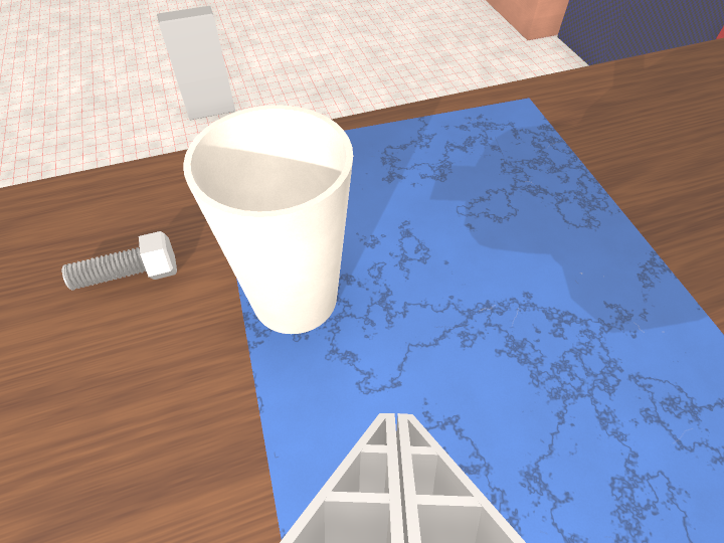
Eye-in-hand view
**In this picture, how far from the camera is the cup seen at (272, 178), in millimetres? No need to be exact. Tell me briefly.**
260 mm or so.

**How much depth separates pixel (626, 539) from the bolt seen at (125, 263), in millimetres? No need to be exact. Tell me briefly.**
70 mm more distance.

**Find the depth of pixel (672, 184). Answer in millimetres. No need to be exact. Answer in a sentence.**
It's roughly 360 mm from the lens.

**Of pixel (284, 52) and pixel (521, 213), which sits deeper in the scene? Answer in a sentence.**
Pixel (284, 52) is the more distant one.

